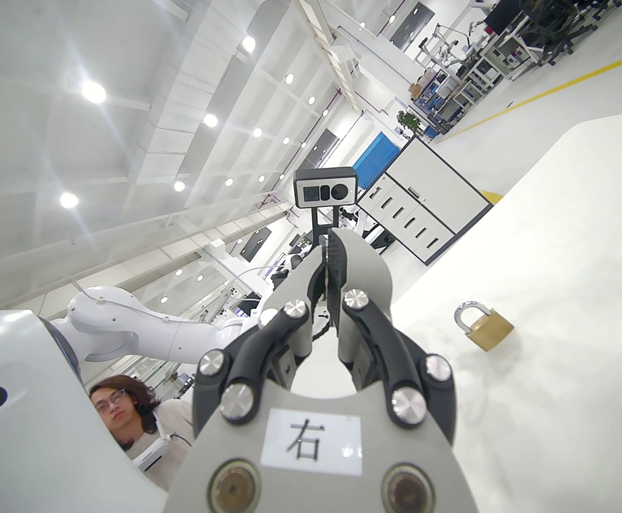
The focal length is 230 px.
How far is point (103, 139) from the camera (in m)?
2.523
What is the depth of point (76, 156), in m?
2.362
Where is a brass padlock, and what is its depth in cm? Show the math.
Location: (484, 327)
Edge pixels: (459, 305), (501, 340)
Apparent size = √((501 - 459)² + (340 - 305)²) = 55 px
Physical size ≈ 6.3 cm
Depth = focal length × physical size / apparent size = 230 × 6.3 / 55 = 26.3 cm
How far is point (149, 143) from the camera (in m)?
2.929
